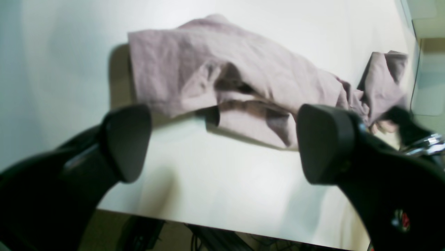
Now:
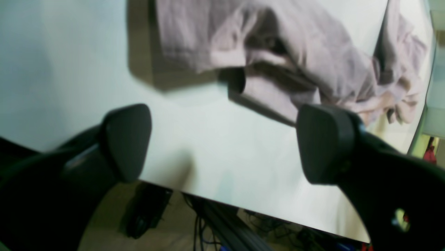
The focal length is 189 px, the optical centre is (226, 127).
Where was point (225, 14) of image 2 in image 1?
[192, 70]
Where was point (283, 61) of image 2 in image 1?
[251, 97]
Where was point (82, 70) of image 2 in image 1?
[71, 122]
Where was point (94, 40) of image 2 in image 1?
[81, 95]
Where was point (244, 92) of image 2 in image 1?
[220, 125]
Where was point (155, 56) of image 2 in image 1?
[136, 102]
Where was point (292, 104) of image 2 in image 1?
[270, 129]
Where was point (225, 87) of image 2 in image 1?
[203, 121]
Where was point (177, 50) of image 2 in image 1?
[151, 102]
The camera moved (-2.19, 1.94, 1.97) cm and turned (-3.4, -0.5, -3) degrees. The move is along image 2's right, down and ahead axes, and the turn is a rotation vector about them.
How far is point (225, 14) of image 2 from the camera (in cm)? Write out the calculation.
Same point in image 1: (192, 70)
Lens distortion: small
Corrected for the turn = (192, 70) rotated by (3.4, 0.5, 3) degrees = (196, 56)
Parallax in y = 56 - 14 = 42 px
Pixels from centre = 56 - 127 = -71 px
Depth = (focal length × move down - pixels from centre × move ahead) / parallax = (189 × 1.94 - (-71) × 1.97) / 42 = (366.66 - (-139.87)) / 42 = 506.53 / 42 = 12.1 cm
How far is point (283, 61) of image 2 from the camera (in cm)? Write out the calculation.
Same point in image 1: (251, 97)
Lens distortion: small
Corrected for the turn = (251, 97) rotated by (3.4, 0.5, 3) degrees = (255, 87)
Parallax in x = 255 - 283 = -28 px
Pixels from centre = 255 - 226 = 29 px
Depth = (focal length × move right - pixels from centre × move ahead) / parallax = (189 × (-2.19) - 29 × 1.97) / (-28) = (-413.91 - 57.13) / (-28) = -471.04 / (-28) = 16.8 cm
